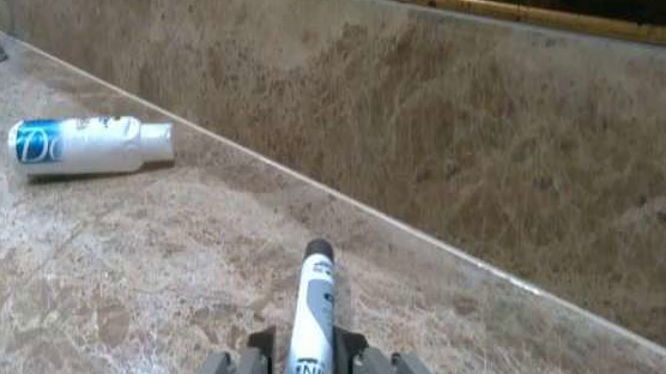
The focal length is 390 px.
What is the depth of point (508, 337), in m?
0.23
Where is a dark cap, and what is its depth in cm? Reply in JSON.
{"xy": [319, 247], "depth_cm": 25.9}
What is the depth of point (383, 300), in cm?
25.2
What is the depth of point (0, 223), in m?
0.32
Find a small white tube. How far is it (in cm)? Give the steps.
Pixel: (76, 145)
Edge pixels: (8, 149), (171, 142)
Size in pixels = √((171 − 8)² + (149 − 142)²) = 163 px
True size ≈ 13.8 cm
Distance = focal length × true size ÷ size in pixels = 390 × 13.8 ÷ 163 = 33.0 cm
